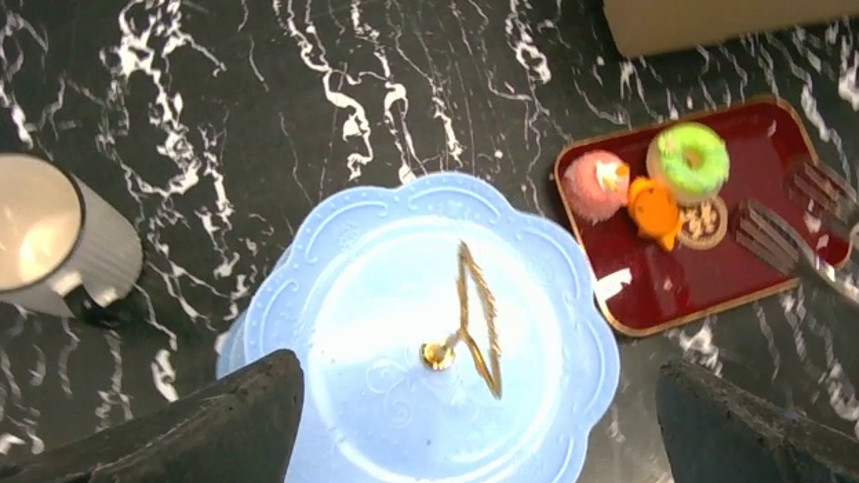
Q: After a quarter turn to the left, which edge would the green toy donut be closer to, the top or bottom?
A: Top
Q: Is a rightward sweep from the image centre the one that risks meeting the dark red tray at (690, 283)?
A: Yes
